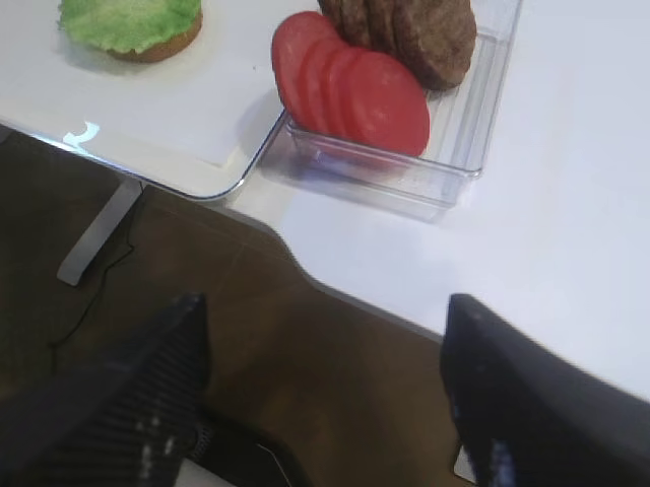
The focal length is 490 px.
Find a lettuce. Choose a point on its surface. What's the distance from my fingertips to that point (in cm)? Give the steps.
Where the fingertips would meet: at (326, 329), depth ~ 12.2 cm
Lettuce: at (123, 25), depth ~ 41.2 cm
Forward = object depth - fingertip depth = 41.2 - 12.2 = 29.0 cm
Right of the fingertips ~ -16.8 cm
Down from the fingertips ~ -19.2 cm
Straight-line distance = sqrt(forward**2 + right**2 + down**2) = sqrt(29.0**2 + (-16.8)**2 + (-19.2)**2) = 38.6 cm
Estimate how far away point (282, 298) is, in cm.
115.9
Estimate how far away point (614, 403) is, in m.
0.070
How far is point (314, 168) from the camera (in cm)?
37.0
